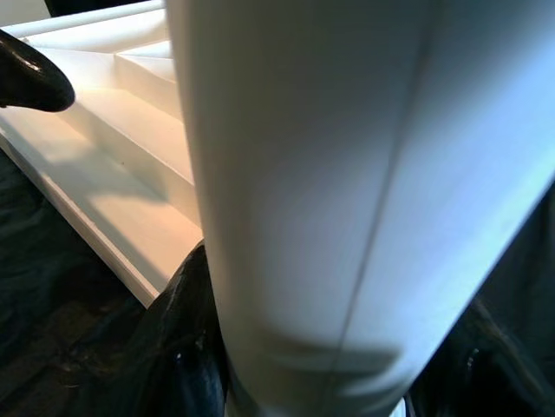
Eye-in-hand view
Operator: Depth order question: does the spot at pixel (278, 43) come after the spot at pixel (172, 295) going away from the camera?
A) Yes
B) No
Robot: B)
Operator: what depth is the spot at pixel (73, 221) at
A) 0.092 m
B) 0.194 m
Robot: B)
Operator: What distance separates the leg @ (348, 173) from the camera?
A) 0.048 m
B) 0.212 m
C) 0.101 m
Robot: A)
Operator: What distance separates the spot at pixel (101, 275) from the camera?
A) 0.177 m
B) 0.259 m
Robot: A)
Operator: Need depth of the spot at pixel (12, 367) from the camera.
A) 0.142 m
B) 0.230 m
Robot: A)
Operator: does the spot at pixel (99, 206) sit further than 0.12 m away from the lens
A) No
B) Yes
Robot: B)
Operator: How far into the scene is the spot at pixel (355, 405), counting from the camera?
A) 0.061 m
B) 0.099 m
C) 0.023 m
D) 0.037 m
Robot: A)
